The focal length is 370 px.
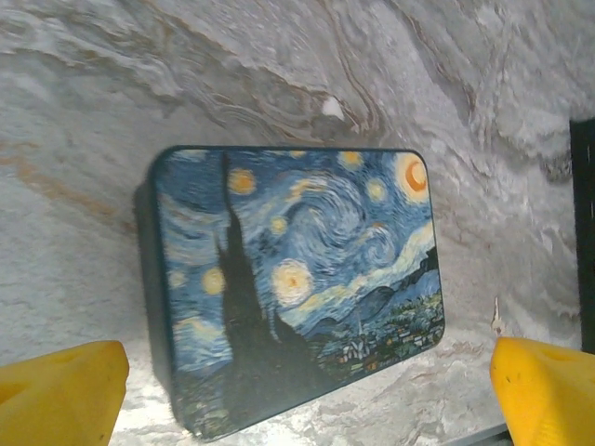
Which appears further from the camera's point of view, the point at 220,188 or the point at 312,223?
the point at 312,223

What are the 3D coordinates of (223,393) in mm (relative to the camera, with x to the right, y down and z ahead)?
(-34, 75, 159)

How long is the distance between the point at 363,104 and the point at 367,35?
6.7cm

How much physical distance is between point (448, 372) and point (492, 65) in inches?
14.01

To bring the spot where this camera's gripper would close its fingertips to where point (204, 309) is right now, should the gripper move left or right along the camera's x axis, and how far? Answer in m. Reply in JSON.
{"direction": "left", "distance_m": 0.044}

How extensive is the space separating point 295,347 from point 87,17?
0.219 m

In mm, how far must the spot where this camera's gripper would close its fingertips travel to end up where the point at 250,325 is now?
80

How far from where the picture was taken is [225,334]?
16.2 cm

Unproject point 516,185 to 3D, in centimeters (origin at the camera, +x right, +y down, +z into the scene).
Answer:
(26.2, -4.7, 44.3)

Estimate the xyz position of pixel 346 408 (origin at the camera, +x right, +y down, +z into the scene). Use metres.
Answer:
(0.035, 0.145, 0.284)

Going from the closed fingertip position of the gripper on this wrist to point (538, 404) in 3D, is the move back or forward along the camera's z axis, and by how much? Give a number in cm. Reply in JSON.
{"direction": "back", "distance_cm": 1.7}

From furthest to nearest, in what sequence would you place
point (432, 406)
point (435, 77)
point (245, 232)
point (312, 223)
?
point (435, 77), point (432, 406), point (312, 223), point (245, 232)

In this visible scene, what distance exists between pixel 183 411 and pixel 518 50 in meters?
0.552

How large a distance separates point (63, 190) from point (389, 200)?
7.23 inches

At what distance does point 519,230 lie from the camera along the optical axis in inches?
17.23

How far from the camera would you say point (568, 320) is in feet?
1.598

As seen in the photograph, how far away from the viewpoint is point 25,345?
0.182 m

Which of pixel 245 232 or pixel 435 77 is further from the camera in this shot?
pixel 435 77

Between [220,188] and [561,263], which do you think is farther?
[561,263]

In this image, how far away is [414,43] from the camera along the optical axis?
361 mm

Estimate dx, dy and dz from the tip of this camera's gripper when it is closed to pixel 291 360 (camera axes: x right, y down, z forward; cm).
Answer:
(-0.7, 3.2, 8.5)

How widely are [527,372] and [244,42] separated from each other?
0.261 meters

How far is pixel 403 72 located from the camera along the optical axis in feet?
1.144

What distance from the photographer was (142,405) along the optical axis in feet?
0.684

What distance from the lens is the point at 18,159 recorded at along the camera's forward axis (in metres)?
0.186

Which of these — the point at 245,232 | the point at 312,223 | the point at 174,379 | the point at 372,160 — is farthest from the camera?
the point at 372,160

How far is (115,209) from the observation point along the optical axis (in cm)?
20.9
